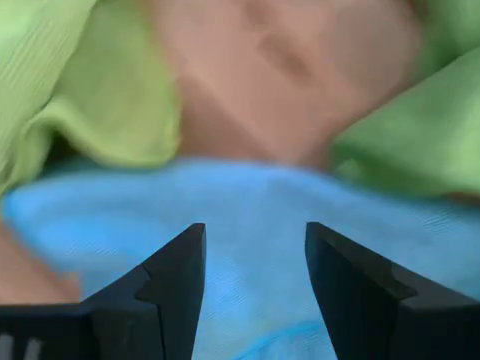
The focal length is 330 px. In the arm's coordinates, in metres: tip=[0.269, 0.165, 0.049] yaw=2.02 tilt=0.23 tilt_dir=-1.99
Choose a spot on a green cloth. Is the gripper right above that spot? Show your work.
Green cloth: at (450, 140)
Where the gripper would land: (265, 202)
Error right in the image ≈ 0.069 m
Error up in the image ≈ 0.031 m
Image right, in the arm's axes = (cos(yaw), sin(yaw)) = (cos(2.02), sin(2.02)) = (-0.434, 0.901)
Image up, in the arm's axes = (-sin(yaw), cos(yaw)) = (-0.901, -0.434)
Move = error right * image right + error up * image up = 0.069 * (-0.434, 0.901) + 0.031 * (-0.901, -0.434) = (-0.058, 0.049) m
New position = tip + move = (0.269, 0.165) + (-0.058, 0.049) = (0.211, 0.214) m
Distance to move = sqrt((-0.058)^2 + 0.049^2) = 0.076 m
Lined up (within 0.02 m)? 0.076 >= 0.02, so no
